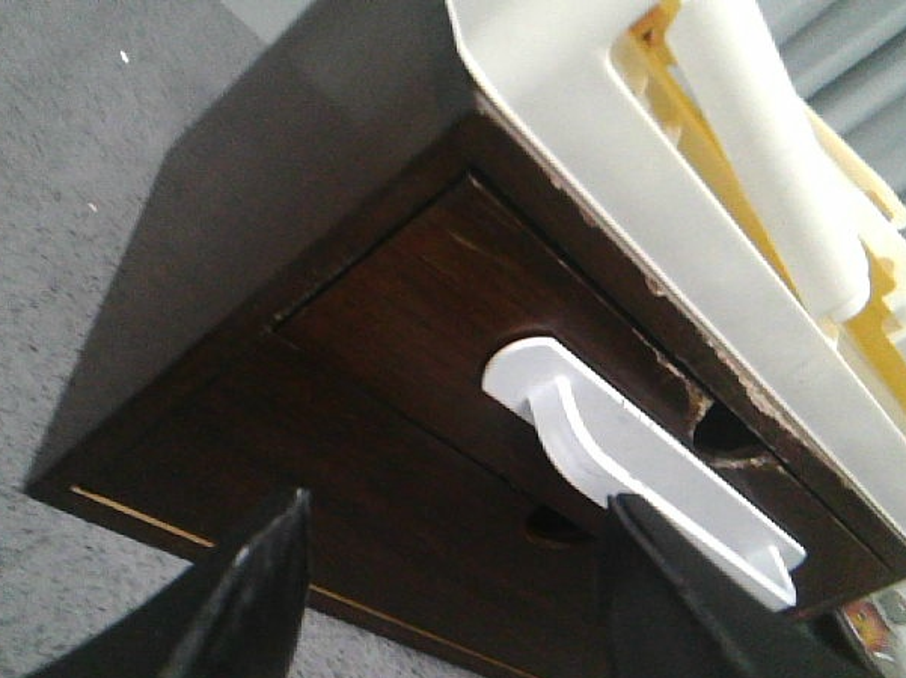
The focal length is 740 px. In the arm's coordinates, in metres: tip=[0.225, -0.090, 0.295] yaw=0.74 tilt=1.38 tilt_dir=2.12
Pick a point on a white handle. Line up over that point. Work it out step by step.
White handle: at (734, 541)
Where the gripper would land: below the image
Gap right in the image ~ 0.192 m
Gap up in the image ~ 0.126 m
Image right, in the arm's axes = (cos(yaw), sin(yaw)) = (cos(0.74), sin(0.74)) = (0.738, 0.674)
Image up, in the arm's axes = (-sin(yaw), cos(yaw)) = (-0.674, 0.738)
Move = gap right * image right + gap up * image up = 0.192 * (0.738, 0.674) + 0.126 * (-0.674, 0.738) = (0.057, 0.222) m
Target = tip + move = (0.225, -0.090) + (0.057, 0.222) = (0.282, 0.132) m
Distance to move = sqrt(0.057**2 + 0.222**2) = 0.229 m
Lined up before the move (within 0.02 m)? 0.229 >= 0.02, so no
